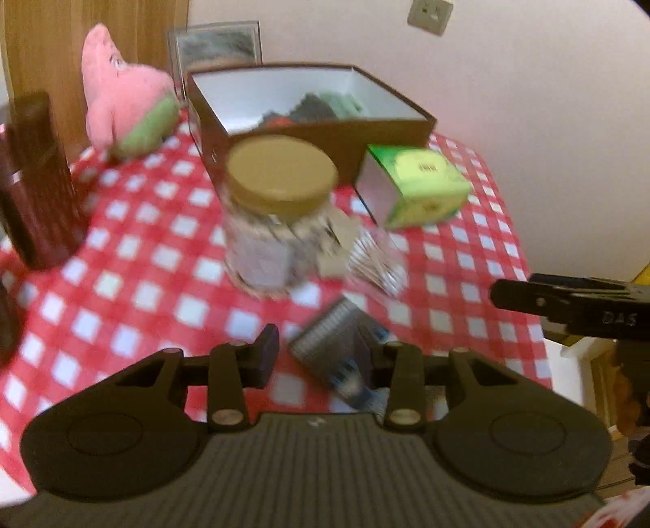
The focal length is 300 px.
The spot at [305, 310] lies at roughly 31.5 cm from the camera.
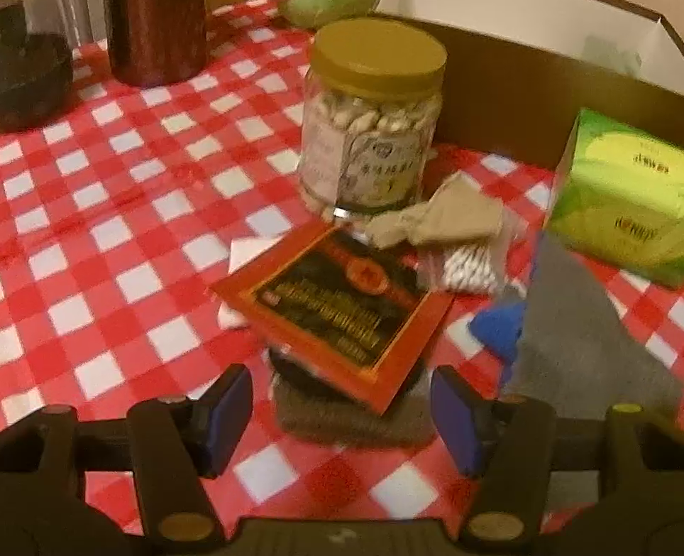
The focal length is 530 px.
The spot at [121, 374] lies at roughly 30.7 cm from the camera.
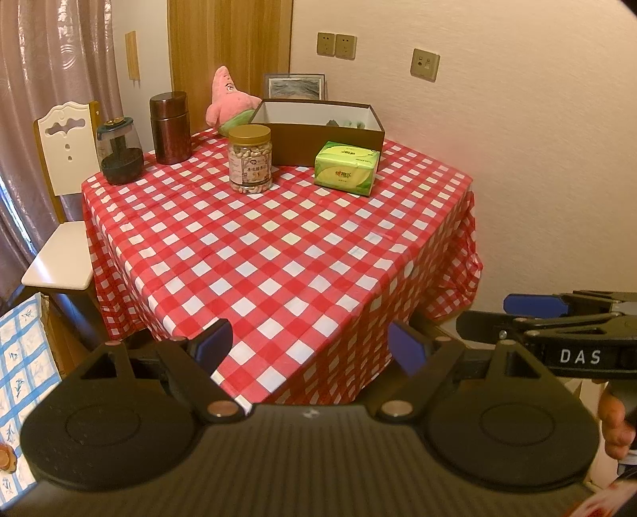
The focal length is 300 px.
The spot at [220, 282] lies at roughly 45.9 cm from the camera.
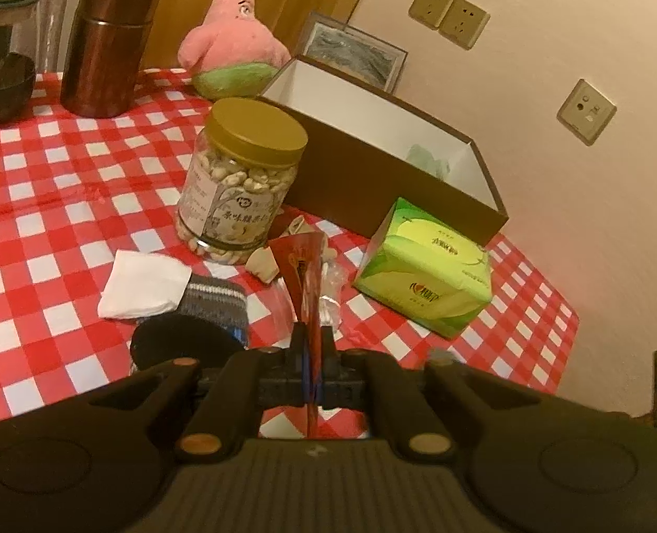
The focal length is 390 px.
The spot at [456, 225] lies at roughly 47.0 cm from the camera.
